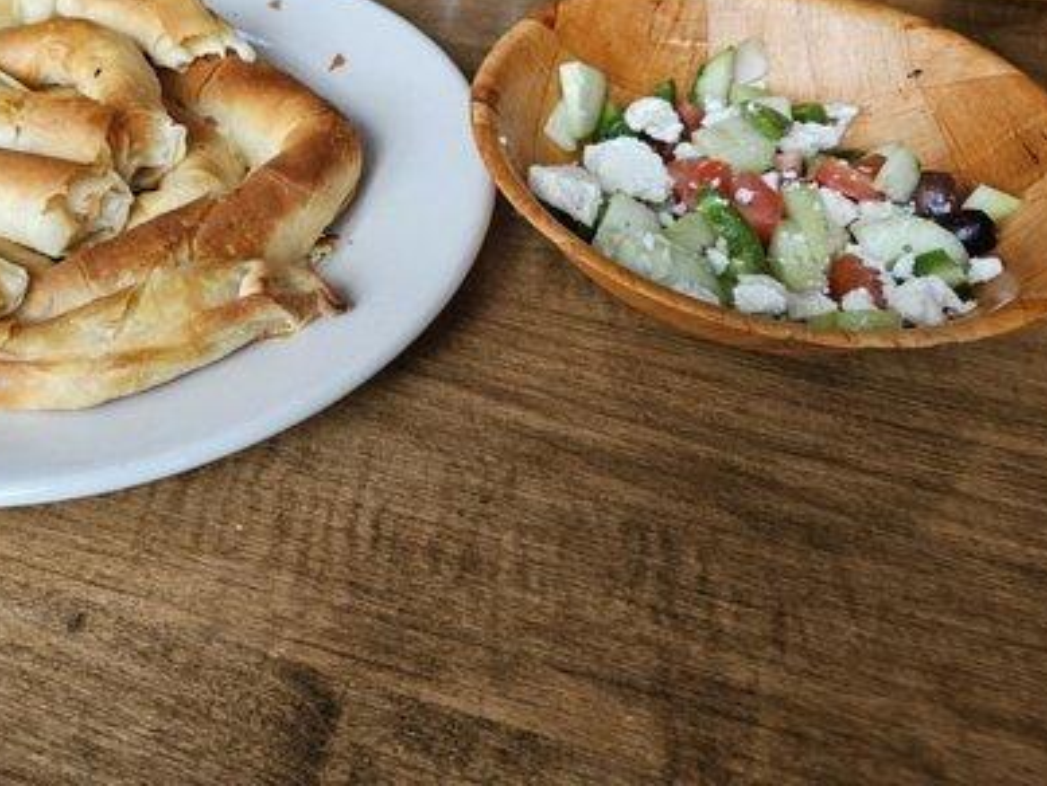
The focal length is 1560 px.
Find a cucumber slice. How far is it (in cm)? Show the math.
Location: (660, 262)
Endpoints: (596, 238), (719, 289)
Size in pixels = sqrt((719 - 596)^2 + (289 - 238)^2) = 133 px
Physical size: about 3.9 cm
Distance from the camera = focal length * physical size / size in pixels = 1560 * 3.9 / 133 = 45.7 cm
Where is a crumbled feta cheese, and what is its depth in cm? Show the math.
Location: (628, 168)
Endpoints: (585, 149), (668, 189)
Size in pixels = sqrt((668 - 585)^2 + (189 - 149)^2) = 92 px
Physical size: about 2.9 cm
Distance from the camera = focal length * physical size / size in pixels = 1560 * 2.9 / 92 = 49.2 cm
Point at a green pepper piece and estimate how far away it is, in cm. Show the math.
Location: (733, 232)
Endpoints: (706, 189), (757, 273)
Size in pixels = sqrt((757 - 706)^2 + (273 - 189)^2) = 98 px
Physical size: about 3.0 cm
Distance from the camera = focal length * physical size / size in pixels = 1560 * 3.0 / 98 = 47.8 cm
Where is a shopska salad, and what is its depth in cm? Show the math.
Location: (768, 203)
Endpoints: (547, 133), (999, 273)
Size in pixels = sqrt((999 - 547)^2 + (273 - 133)^2) = 473 px
Physical size: about 14.7 cm
Distance from the camera = focal length * physical size / size in pixels = 1560 * 14.7 / 473 = 48.5 cm
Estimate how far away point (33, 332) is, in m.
0.435
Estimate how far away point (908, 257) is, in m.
0.470
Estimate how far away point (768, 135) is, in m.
0.503
